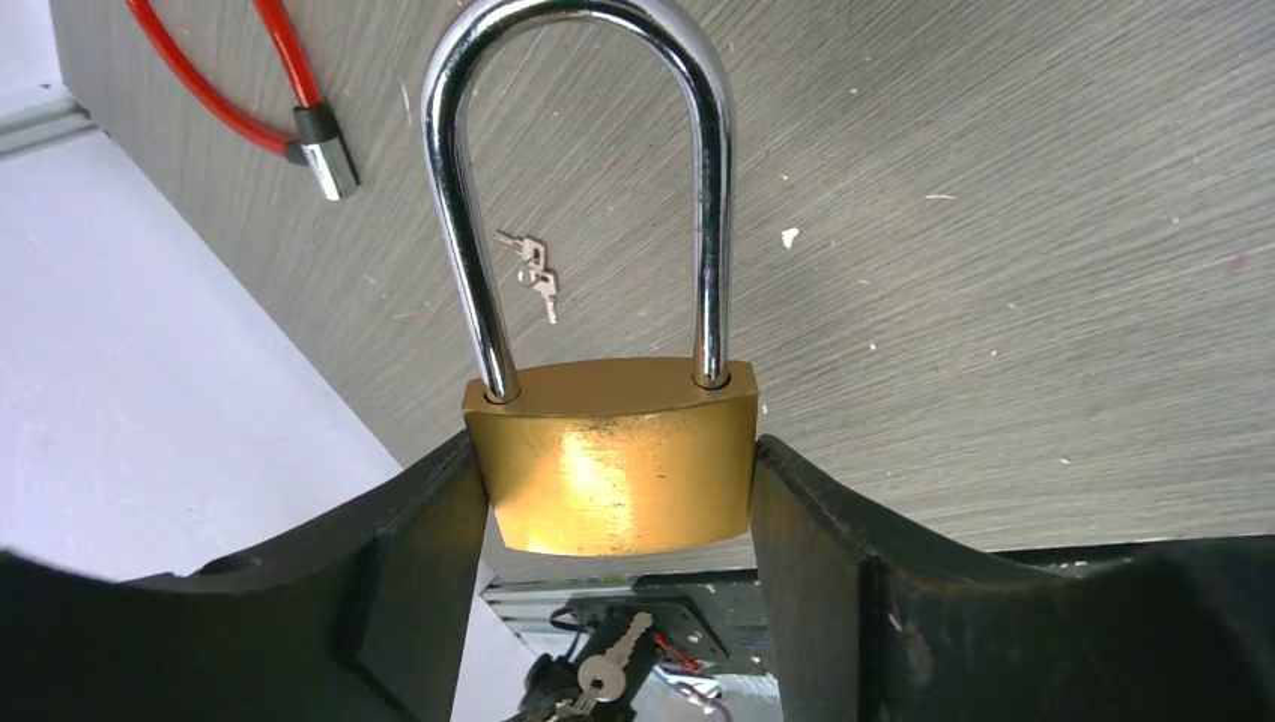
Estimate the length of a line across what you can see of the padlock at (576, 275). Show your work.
Real span ≈ 4.5 cm
Endpoints: (459, 286), (727, 261)
Span in the image = √((727 - 459)² + (286 - 261)²) = 269 px
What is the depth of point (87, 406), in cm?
66.1
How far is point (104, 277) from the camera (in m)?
0.70
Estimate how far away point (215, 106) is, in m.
0.48
